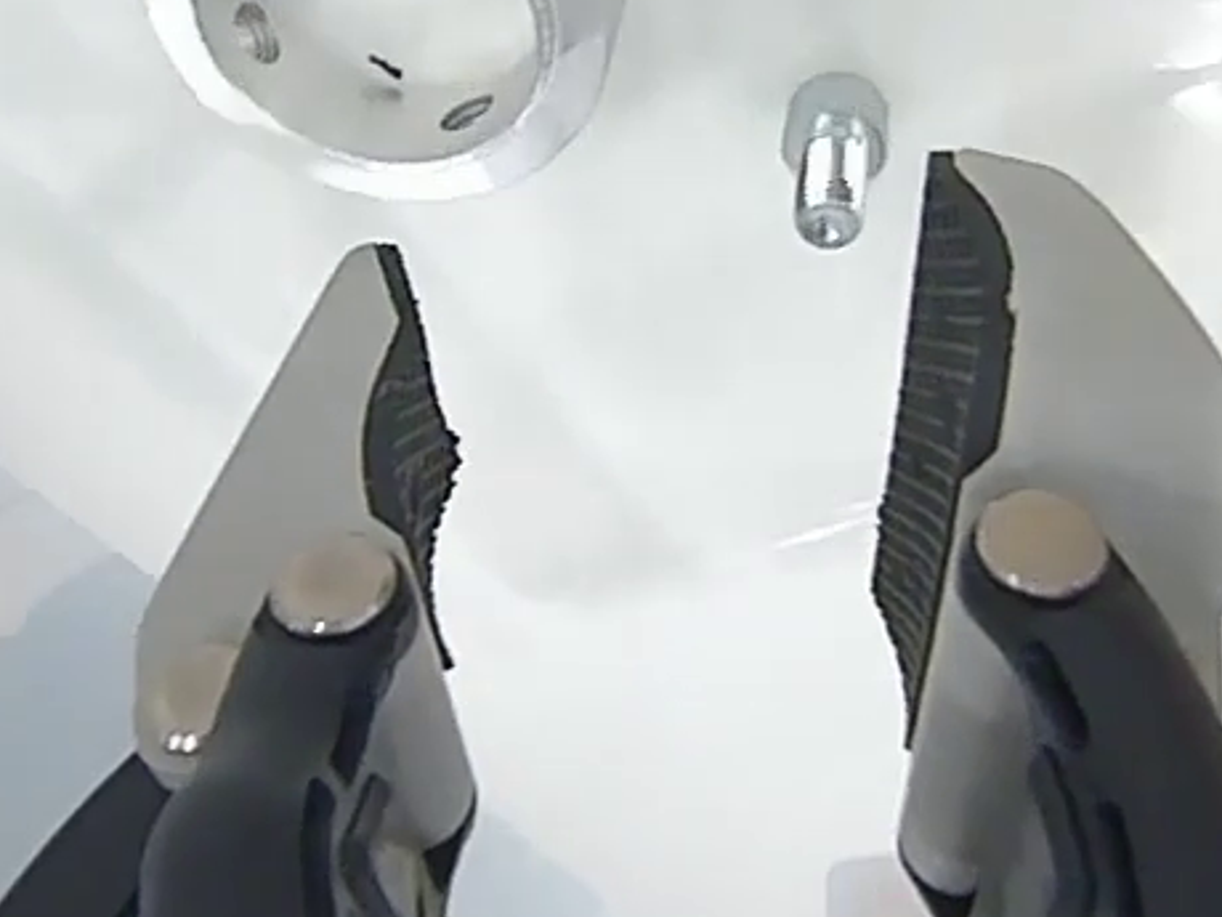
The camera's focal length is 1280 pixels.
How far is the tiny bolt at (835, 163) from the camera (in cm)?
15.4
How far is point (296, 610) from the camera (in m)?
0.09
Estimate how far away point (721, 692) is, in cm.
24.2
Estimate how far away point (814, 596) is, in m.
0.22
